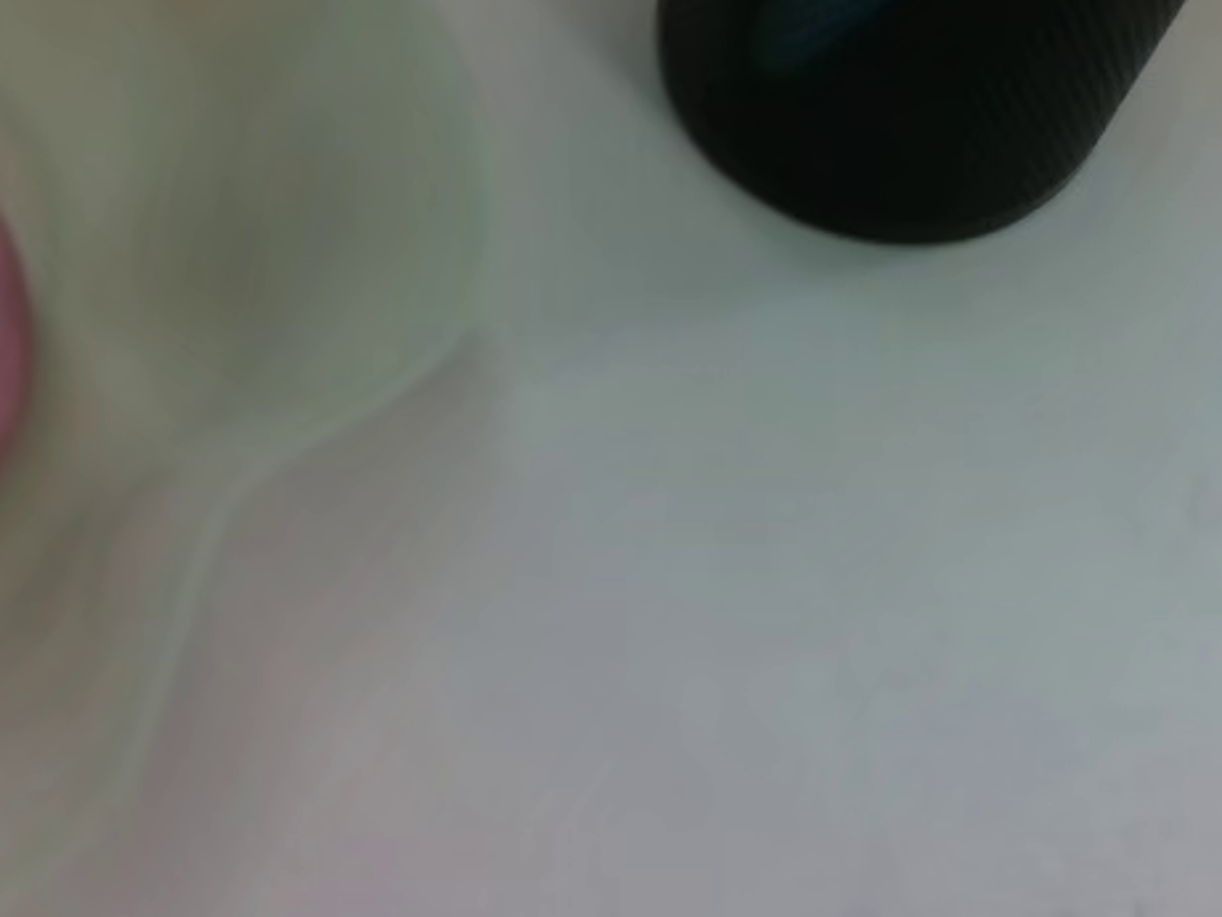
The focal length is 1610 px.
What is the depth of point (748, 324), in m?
0.257
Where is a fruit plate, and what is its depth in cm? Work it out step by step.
Pixel: (316, 176)
Opposite edges: (27, 280), (478, 280)
Size in the image = 478 - 27 = 451 px
True size ≈ 6.5 cm
Depth = focal length · true size / size in the image = 1610 · 6.5 / 451 = 23.2 cm
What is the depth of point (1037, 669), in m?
0.240
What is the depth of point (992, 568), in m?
0.245
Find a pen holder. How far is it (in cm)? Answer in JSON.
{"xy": [929, 19], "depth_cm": 22.5}
